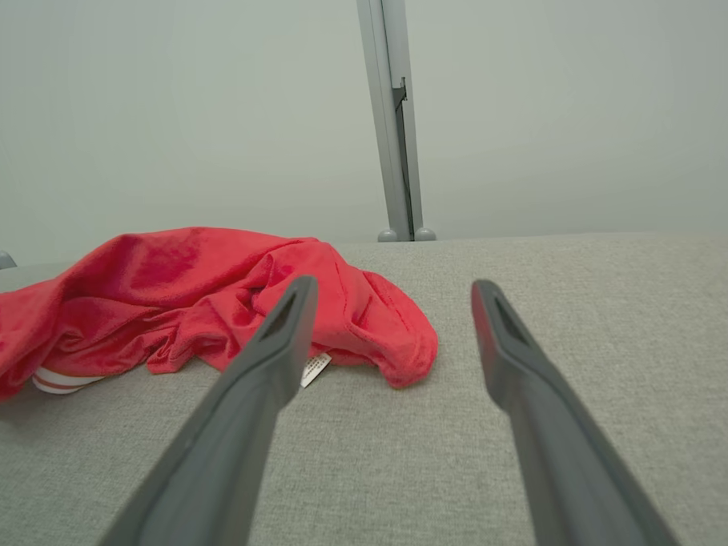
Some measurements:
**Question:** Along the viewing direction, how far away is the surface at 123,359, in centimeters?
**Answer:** around 29.3 cm

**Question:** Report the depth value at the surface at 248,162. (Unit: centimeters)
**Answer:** around 72.2 cm

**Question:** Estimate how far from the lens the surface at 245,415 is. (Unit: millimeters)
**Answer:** around 69 mm

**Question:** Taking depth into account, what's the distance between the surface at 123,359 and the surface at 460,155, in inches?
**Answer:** around 21.1 in

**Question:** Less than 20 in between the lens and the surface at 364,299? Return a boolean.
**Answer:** true

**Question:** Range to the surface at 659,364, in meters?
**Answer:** around 0.223 m

